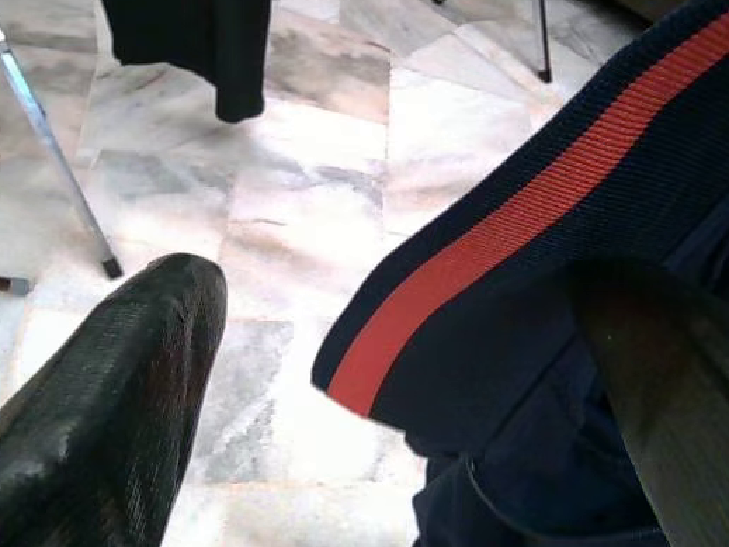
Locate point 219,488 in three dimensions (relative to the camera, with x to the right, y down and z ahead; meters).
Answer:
(-0.184, 0.274, 0.731)

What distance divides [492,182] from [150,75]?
1253 millimetres

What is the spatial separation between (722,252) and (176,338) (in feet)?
0.303

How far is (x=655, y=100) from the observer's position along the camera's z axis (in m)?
0.081

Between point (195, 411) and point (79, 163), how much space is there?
1.065 metres

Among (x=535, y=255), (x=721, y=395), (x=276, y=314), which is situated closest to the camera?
(x=721, y=395)

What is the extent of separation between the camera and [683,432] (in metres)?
0.071

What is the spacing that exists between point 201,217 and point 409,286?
0.919 m

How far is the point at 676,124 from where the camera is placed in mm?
84

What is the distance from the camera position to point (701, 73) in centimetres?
7.8

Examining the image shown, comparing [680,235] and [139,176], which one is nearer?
[680,235]

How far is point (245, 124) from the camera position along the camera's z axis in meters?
1.118

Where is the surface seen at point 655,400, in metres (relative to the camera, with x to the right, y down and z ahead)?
(0.040, 0.017, 0.078)

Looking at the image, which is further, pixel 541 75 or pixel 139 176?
pixel 541 75

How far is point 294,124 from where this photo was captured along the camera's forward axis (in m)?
1.135

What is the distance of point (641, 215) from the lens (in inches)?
3.62

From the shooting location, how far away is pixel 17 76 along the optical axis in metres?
0.749

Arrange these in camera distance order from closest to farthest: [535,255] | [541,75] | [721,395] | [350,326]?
1. [721,395]
2. [535,255]
3. [350,326]
4. [541,75]

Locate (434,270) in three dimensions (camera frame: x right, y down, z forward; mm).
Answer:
(13, -1, 103)

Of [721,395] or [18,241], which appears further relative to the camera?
[18,241]

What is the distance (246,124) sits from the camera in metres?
1.119

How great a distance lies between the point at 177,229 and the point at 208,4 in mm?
363

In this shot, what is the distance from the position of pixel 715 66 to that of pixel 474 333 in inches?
2.47
